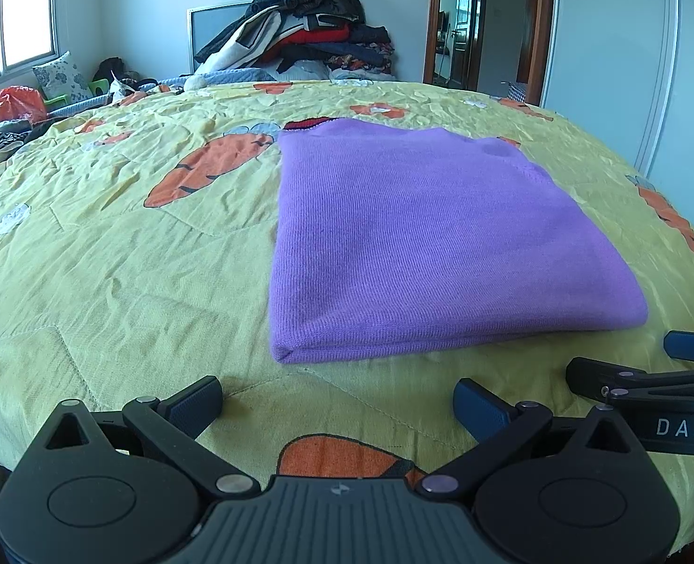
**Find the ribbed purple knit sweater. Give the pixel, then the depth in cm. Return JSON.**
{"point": [414, 248], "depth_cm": 19.5}

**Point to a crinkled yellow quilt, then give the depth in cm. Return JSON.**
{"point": [108, 266], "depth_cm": 20.1}

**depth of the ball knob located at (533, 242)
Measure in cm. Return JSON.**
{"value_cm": null}

